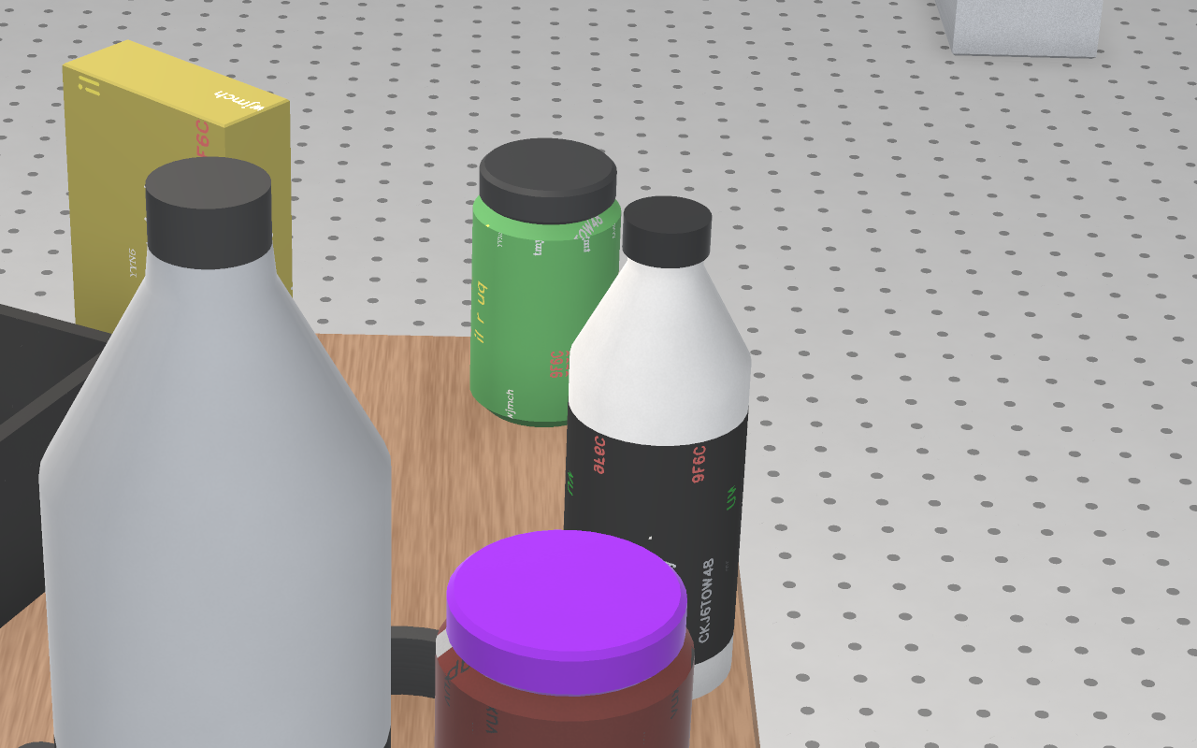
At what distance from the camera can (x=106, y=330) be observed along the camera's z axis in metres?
1.205

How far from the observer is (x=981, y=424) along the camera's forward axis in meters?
2.926

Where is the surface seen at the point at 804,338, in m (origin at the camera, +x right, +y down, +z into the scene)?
(0.207, -0.036, 3.071)

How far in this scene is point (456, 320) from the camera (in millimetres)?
3079

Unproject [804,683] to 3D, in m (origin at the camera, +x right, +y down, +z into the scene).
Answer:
(0.170, 0.255, 2.525)

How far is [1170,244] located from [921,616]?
2.714 ft

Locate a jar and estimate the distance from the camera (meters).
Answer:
[538,271], 1.229 meters

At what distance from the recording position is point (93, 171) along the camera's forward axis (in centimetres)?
117.4

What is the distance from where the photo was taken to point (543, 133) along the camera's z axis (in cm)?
349.5

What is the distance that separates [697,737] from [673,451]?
107 millimetres

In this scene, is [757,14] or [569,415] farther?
[757,14]

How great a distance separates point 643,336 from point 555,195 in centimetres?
19.3

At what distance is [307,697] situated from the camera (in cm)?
76.0

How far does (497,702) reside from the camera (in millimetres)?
859

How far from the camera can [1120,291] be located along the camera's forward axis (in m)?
3.189

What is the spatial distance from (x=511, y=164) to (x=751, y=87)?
2420 millimetres
